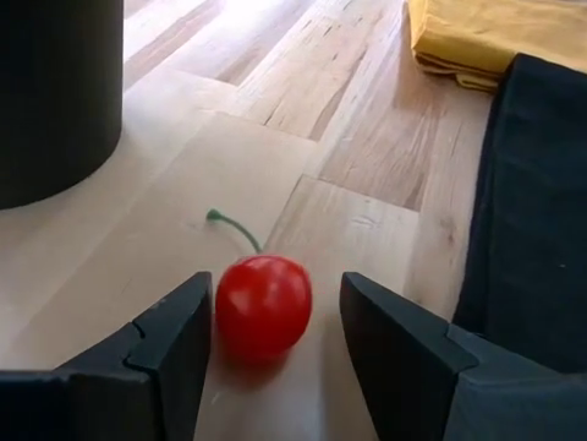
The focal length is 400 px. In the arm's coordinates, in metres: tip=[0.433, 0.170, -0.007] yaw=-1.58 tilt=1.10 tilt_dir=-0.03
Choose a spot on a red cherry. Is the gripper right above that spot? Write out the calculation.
Red cherry: pixel (263, 305)
Spot straight below the gripper: (283, 293)
Gap right in the image ~ -0.007 m
Gap up in the image ~ -0.011 m
Image right, in the arm's axes = (cos(yaw), sin(yaw)) = (cos(-1.58), sin(-1.58)) = (-0.009, -1.000)
Image up, in the arm's axes = (-sin(yaw), cos(yaw)) = (1.000, -0.009)
Move = gap right * image right + gap up * image up = -0.007 * (-0.009, -1.000) + (-0.011) * (1.000, -0.009) = (-0.011, 0.007) m
New position = tip + move = (0.433, 0.170) + (-0.011, 0.007) = (0.422, 0.177) m
Length of the move = sqrt((-0.011)**2 + 0.007**2) = 0.013 m
Lined up (within 0.02 m)? 0.013 < 0.02, so yes
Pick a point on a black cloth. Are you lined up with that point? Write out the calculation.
Black cloth: pixel (561, 210)
Spot straight below the gripper: (283, 293)
Gap right in the image ~ 0.095 m
Gap up in the image ~ 0.032 m
Image right, in the arm's axes = (cos(yaw), sin(yaw)) = (cos(-1.58), sin(-1.58)) = (-0.009, -1.000)
Image up, in the arm's axes = (-sin(yaw), cos(yaw)) = (1.000, -0.009)
Move = gap right * image right + gap up * image up = 0.095 * (-0.009, -1.000) + 0.032 * (1.000, -0.009) = (0.031, -0.095) m
New position = tip + move = (0.433, 0.170) + (0.031, -0.095) = (0.464, 0.075) m
Length of the move = sqrt(0.031**2 + (-0.095)**2) = 0.100 m
Lined up (within 0.02 m)? 0.100 >= 0.02, so no
